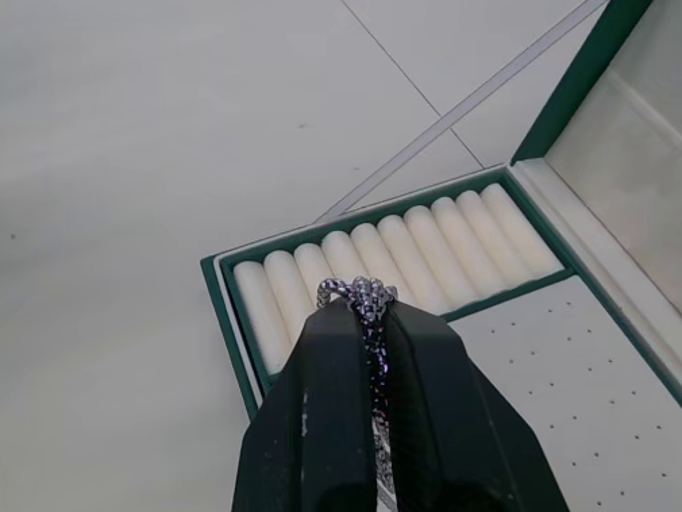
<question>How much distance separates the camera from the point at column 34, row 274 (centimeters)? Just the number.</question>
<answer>30.0</answer>
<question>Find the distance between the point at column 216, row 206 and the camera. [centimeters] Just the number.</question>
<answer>33.2</answer>
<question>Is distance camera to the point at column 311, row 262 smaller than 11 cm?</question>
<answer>no</answer>
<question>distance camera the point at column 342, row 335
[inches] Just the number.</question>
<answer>3.1</answer>
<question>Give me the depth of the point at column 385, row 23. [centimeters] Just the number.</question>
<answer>44.8</answer>
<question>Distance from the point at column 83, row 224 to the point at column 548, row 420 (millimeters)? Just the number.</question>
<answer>280</answer>
